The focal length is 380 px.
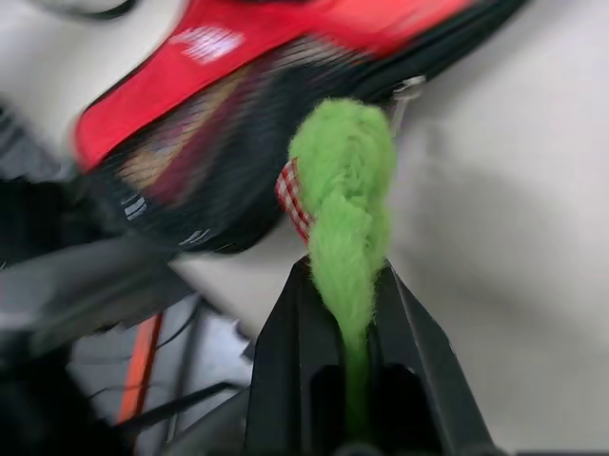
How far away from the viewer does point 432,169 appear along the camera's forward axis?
0.492ft

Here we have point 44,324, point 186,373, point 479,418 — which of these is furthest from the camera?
point 186,373

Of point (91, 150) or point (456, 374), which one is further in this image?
point (91, 150)

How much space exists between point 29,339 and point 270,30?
0.343 meters

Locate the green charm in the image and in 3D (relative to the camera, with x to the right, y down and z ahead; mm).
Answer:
(342,189), at (8, -7, 72)

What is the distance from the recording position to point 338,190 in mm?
72

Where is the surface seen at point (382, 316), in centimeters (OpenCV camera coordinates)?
(1.4, 1.5, 6.5)

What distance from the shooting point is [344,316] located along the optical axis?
6.5cm

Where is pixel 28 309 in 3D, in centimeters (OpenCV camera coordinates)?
(-23.9, 7.2, 32.7)

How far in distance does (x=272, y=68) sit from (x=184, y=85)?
4.1 centimetres

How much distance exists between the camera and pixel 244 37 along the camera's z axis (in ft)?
0.523

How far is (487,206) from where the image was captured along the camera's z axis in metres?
0.143

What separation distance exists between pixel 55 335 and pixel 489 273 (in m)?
0.381

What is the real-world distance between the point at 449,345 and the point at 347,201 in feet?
0.101

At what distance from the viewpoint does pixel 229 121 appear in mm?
153

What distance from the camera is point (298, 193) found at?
3.32 inches

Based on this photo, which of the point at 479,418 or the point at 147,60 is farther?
the point at 147,60

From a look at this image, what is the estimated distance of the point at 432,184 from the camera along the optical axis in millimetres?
149
